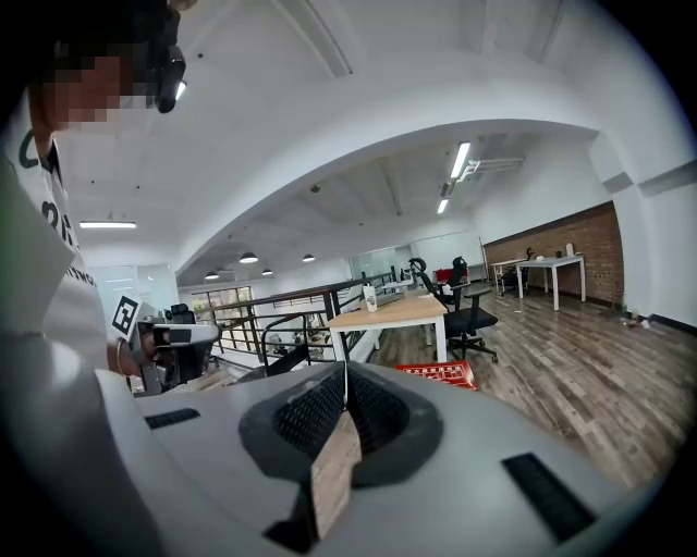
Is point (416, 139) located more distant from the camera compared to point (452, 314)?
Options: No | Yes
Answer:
No
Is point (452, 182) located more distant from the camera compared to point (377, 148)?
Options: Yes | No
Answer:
Yes
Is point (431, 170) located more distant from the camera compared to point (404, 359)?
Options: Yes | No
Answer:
Yes
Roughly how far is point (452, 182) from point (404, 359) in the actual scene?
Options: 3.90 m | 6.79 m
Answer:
3.90 m
